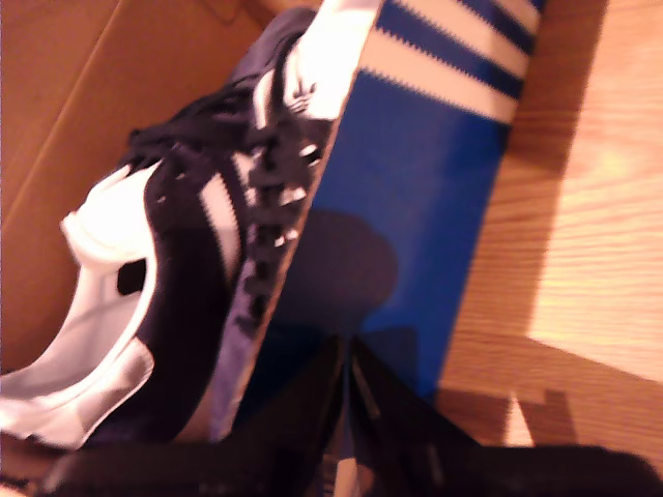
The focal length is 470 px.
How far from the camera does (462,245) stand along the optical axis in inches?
7.82

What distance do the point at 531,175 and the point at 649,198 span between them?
47 mm

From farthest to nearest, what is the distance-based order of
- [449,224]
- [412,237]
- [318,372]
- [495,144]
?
[495,144] → [449,224] → [412,237] → [318,372]

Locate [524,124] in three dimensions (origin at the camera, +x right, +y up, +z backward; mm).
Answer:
(89, 59, -226)

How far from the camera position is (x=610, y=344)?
0.566ft

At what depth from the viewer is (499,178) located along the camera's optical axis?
22.2cm

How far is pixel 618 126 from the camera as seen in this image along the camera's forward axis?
20.2 cm

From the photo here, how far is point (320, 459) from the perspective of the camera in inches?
3.49

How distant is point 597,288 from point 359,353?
115mm

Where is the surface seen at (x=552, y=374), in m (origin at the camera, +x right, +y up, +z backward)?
(0.081, -0.048, -0.179)

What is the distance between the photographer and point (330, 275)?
13.2cm

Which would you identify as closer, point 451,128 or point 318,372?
point 318,372

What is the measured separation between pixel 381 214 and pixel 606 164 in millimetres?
115

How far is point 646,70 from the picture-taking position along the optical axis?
204mm

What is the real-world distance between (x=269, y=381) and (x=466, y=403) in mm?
103

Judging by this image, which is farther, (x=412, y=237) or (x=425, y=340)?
(x=425, y=340)

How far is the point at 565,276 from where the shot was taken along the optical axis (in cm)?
19.0

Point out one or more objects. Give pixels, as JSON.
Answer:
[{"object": "dark shoe", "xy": [198, 269]}]
